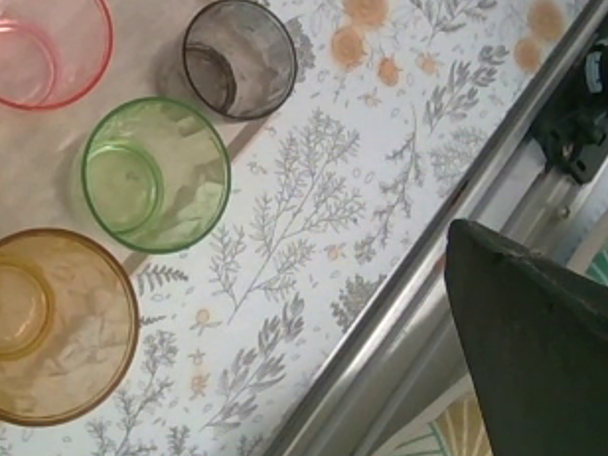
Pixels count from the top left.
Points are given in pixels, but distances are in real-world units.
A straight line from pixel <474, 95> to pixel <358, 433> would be 27.5cm long.
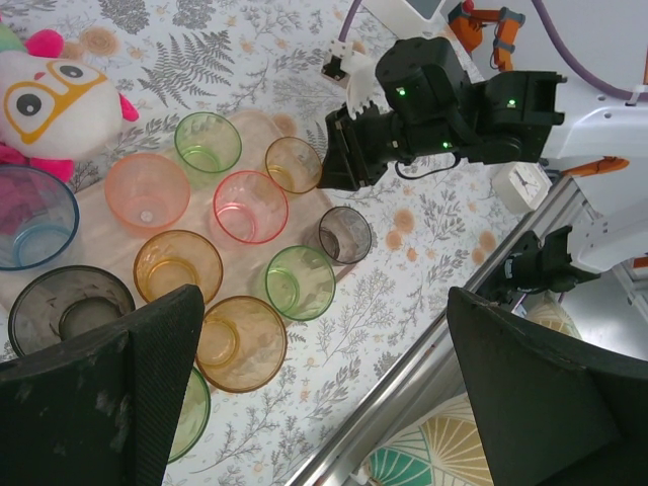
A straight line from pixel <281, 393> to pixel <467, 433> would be 22.3cm long.
